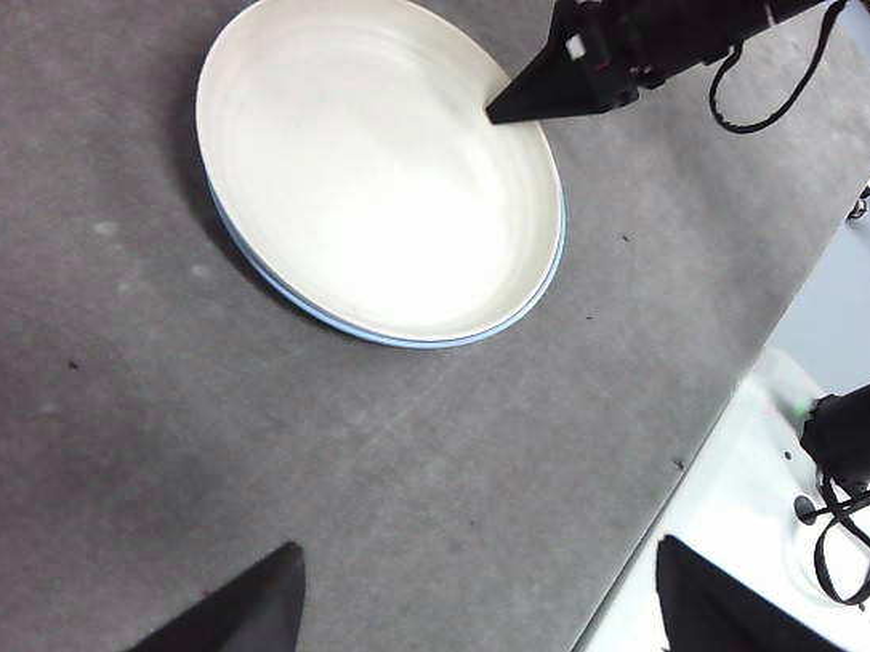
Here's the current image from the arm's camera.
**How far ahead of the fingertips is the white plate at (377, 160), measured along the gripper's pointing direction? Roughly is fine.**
Around 33 cm to go.

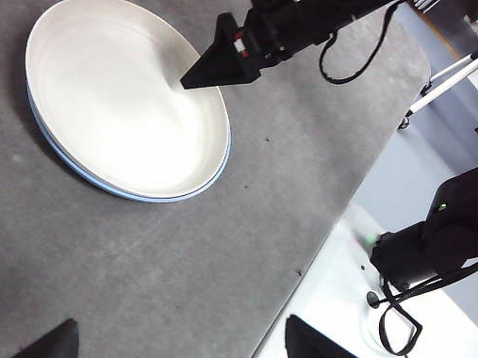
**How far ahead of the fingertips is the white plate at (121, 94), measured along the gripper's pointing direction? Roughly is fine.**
Around 34 cm to go.

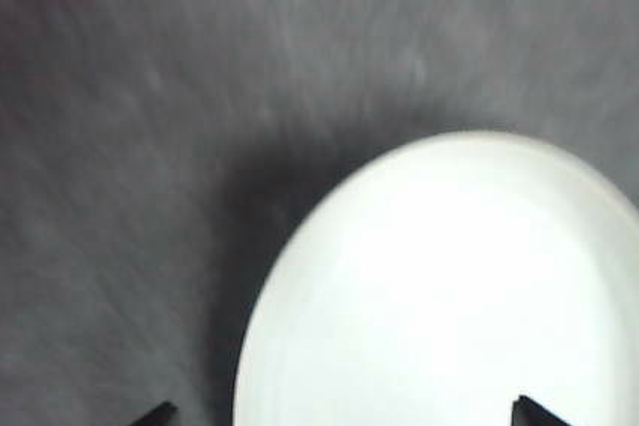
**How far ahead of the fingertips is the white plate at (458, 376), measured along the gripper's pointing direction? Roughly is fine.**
Around 14 cm to go.

